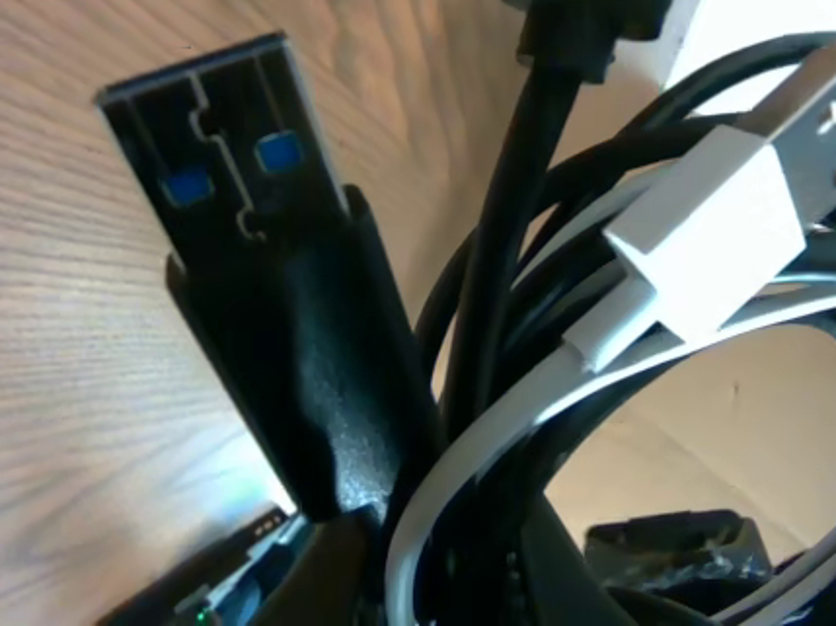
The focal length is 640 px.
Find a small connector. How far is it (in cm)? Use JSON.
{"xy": [706, 236], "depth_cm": 7.4}
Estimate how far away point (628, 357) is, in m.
0.078
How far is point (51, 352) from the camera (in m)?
0.182
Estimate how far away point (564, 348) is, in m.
0.080
